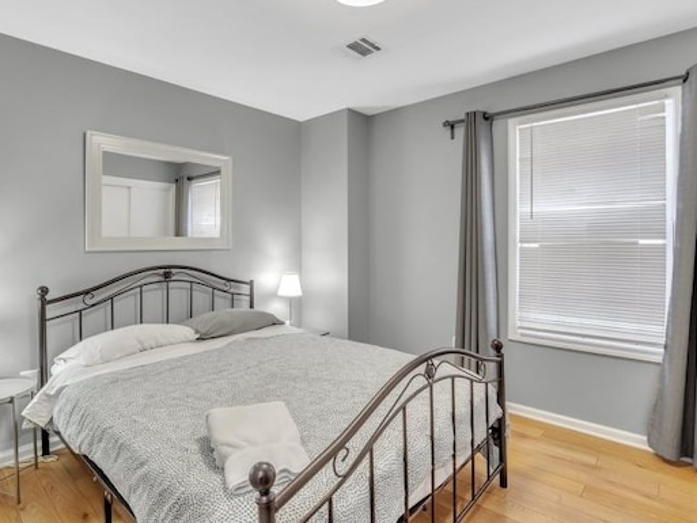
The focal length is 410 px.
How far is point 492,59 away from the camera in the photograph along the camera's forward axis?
9.64 ft

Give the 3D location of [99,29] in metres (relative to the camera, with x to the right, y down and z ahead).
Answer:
(-1.51, -1.41, 2.39)

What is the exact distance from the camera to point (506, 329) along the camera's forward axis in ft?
11.2

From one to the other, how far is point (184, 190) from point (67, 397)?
71.8 inches

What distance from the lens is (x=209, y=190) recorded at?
139 inches

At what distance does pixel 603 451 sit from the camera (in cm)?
279

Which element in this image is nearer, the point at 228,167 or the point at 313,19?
the point at 313,19

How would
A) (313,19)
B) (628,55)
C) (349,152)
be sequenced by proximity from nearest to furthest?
(313,19), (628,55), (349,152)

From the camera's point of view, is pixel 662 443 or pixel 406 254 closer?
pixel 662 443

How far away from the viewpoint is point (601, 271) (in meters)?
2.98

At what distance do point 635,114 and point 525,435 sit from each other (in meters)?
2.32

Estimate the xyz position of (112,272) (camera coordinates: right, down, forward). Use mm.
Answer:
(-1730, 78, 2928)

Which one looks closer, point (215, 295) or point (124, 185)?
point (124, 185)

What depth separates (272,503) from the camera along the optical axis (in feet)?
3.18

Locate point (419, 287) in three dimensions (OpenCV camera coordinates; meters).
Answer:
(0.65, 0.24, 3.87)

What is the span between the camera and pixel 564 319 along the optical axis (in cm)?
314

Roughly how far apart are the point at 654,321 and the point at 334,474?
8.36 feet

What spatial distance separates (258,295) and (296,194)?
3.73 ft

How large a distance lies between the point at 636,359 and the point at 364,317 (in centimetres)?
221

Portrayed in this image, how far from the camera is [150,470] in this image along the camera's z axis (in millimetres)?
1398

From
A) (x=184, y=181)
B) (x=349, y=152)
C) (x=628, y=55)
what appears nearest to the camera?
(x=628, y=55)

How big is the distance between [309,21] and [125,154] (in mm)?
1666

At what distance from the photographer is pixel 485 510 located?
216cm
